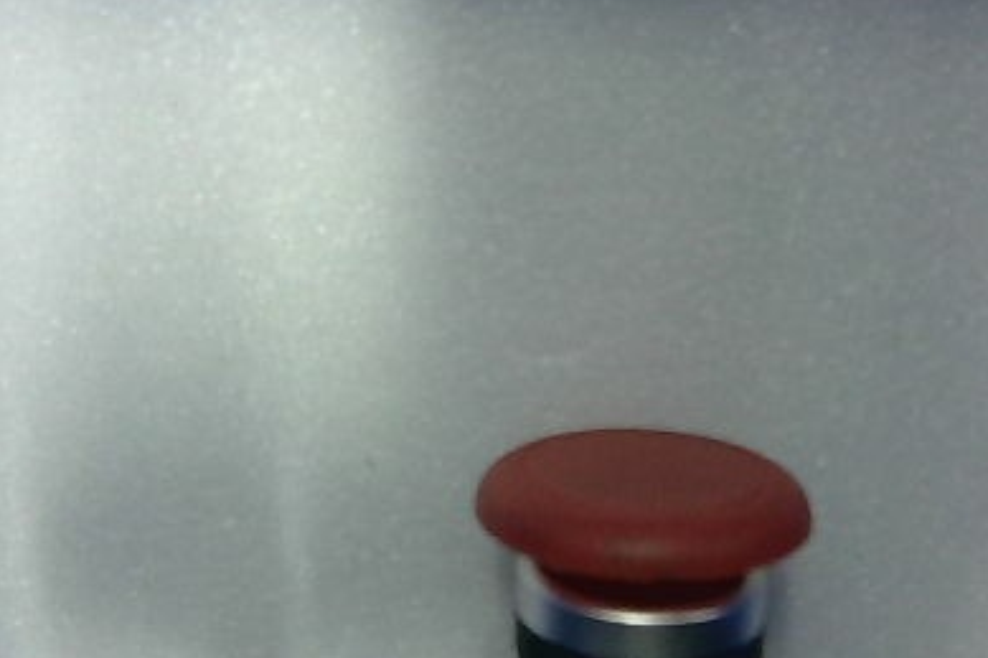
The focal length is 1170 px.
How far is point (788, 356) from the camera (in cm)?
17.2
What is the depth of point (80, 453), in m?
0.175
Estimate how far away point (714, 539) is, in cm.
14.5
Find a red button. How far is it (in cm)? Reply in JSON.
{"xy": [620, 511], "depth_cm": 14.7}
